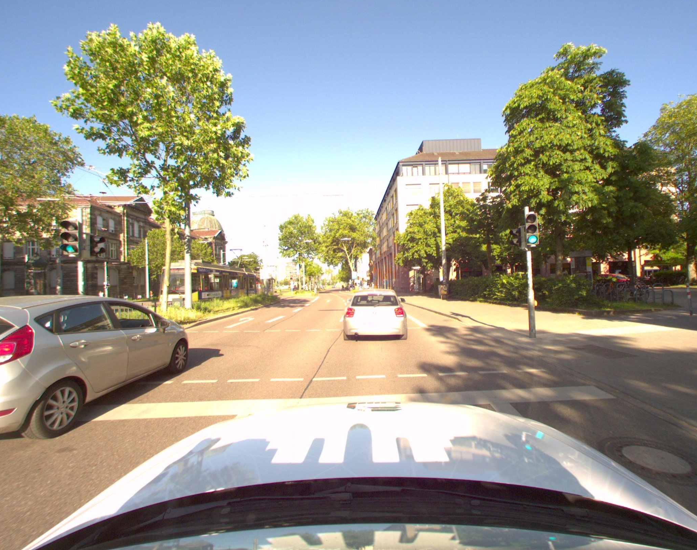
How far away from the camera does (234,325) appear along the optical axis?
1395 cm

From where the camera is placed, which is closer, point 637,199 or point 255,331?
point 255,331

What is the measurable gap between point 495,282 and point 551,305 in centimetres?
555

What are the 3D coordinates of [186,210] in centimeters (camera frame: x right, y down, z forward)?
(-775, -312, 1656)

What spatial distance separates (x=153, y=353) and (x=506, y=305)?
1702 centimetres

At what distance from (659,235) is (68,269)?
241 feet

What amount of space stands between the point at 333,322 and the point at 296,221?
44.3 m

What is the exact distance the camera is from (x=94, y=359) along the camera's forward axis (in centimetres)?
410

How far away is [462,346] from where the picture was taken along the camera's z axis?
7987mm

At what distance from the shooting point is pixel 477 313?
49.3 feet

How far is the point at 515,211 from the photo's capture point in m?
16.0

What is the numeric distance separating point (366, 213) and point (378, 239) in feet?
23.2

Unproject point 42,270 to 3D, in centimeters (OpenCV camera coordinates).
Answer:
(-2834, -45, 3271)

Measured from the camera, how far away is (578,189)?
41.5 ft

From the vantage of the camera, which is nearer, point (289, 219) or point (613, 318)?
point (613, 318)

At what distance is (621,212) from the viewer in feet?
45.2

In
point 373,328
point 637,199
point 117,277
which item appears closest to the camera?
point 373,328

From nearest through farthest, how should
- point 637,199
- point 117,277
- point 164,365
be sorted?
point 164,365
point 637,199
point 117,277

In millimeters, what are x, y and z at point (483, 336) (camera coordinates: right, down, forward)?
(3967, 1758, 9374)

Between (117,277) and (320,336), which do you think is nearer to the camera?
(320,336)

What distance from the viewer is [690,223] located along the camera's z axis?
16.9m

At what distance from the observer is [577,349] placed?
22.7 feet

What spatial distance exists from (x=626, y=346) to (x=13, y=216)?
43.2 meters
